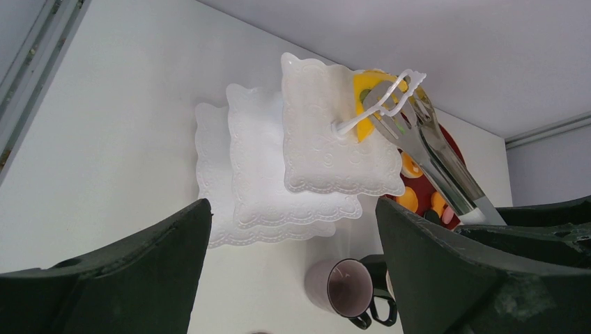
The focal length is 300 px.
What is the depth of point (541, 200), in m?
0.85
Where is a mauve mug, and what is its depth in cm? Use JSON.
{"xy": [337, 283], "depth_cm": 54.8}
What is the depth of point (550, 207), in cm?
26.2
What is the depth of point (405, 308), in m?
0.11
